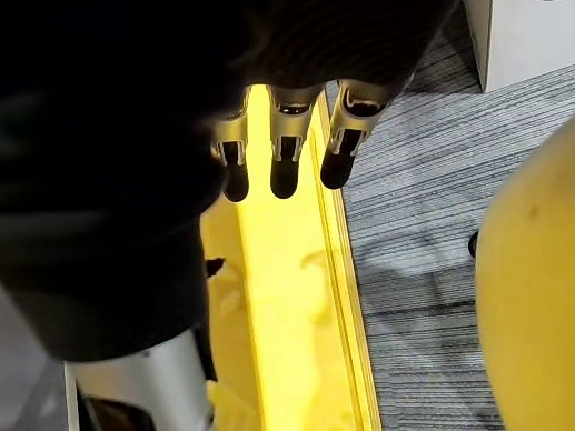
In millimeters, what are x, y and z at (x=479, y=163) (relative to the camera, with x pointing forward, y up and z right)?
(545, 77, 292)

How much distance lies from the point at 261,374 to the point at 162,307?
44.2 centimetres

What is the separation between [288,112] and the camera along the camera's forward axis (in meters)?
0.12

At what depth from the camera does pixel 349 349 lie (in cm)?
43.3

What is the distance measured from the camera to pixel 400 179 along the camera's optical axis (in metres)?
0.60

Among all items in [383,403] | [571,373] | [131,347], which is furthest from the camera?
[383,403]

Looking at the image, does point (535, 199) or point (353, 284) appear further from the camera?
point (353, 284)

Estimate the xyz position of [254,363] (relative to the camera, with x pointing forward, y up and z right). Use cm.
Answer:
(46.2, -21.2, -4.7)

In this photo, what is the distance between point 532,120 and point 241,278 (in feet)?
1.57

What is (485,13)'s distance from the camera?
1.346ft

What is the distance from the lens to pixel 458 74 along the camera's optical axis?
578 millimetres

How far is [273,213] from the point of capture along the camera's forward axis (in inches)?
19.21

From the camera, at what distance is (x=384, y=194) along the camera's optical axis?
606mm

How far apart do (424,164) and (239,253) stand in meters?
0.34

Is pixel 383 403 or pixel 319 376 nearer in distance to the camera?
pixel 319 376

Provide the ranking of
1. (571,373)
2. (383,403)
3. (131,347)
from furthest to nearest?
(383,403) > (571,373) > (131,347)

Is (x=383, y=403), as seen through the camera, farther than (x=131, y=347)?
Yes

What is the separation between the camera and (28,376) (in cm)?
66.8

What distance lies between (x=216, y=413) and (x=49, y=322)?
487mm

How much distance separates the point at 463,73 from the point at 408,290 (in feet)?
1.16

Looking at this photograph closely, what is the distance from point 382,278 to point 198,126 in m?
0.57

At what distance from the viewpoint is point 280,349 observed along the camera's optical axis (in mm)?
450

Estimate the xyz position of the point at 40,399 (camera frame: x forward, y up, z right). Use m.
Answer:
(0.673, -0.407, -0.547)
